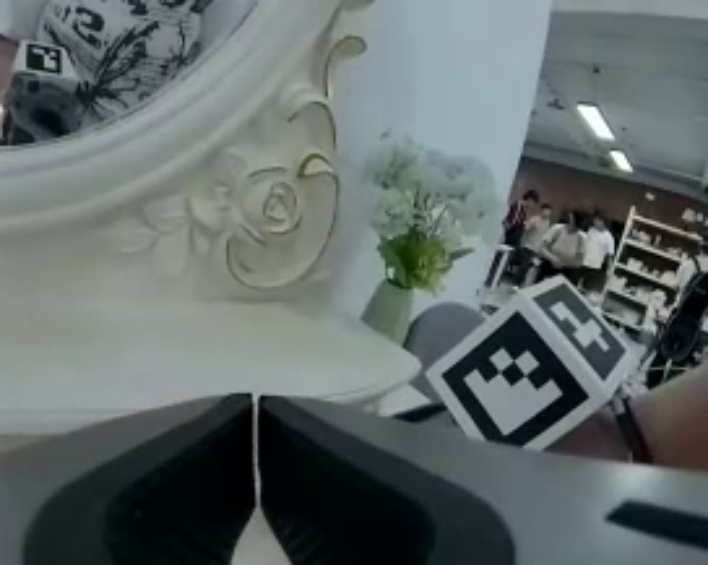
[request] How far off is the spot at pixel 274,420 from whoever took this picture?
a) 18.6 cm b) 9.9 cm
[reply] b) 9.9 cm
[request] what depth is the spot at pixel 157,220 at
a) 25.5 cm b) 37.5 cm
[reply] a) 25.5 cm
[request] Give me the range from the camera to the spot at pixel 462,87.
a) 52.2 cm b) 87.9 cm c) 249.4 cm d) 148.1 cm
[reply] a) 52.2 cm
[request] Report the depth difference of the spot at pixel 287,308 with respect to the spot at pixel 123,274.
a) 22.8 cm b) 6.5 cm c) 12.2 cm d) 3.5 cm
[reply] c) 12.2 cm
